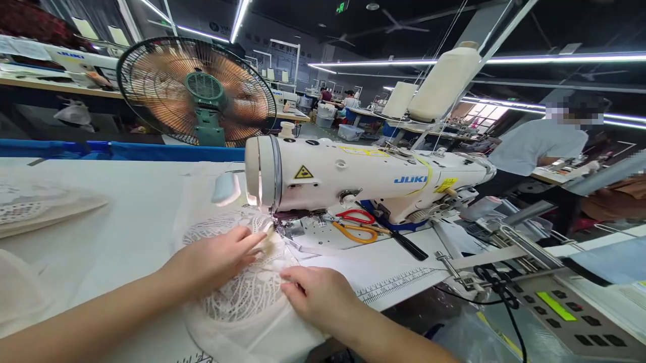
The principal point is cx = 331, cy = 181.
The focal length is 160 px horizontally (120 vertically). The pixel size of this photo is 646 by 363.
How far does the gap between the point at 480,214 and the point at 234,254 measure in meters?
0.66

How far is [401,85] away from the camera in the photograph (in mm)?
410

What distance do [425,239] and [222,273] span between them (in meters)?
0.42

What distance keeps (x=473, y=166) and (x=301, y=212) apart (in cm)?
36.1

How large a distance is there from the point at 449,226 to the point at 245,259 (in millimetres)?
477

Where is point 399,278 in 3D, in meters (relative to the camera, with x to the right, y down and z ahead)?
(0.124, 0.234, 0.291)

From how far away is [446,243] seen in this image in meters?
0.39

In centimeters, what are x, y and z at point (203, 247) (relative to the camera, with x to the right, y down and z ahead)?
(-16.1, 11.0, 20.2)

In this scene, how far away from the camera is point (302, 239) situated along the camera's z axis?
32.2cm

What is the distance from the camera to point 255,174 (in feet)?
0.51

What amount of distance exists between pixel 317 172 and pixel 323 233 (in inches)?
9.32

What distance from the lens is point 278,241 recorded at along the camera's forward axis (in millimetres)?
298

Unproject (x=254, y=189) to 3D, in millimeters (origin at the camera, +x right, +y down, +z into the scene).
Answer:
(-76, 11, 161)

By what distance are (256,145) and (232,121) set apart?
0.85 meters

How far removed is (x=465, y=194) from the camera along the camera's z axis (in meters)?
0.33

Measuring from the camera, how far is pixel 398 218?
0.36 metres

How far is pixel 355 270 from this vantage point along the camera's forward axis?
0.28 m

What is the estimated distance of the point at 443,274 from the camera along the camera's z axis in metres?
0.32
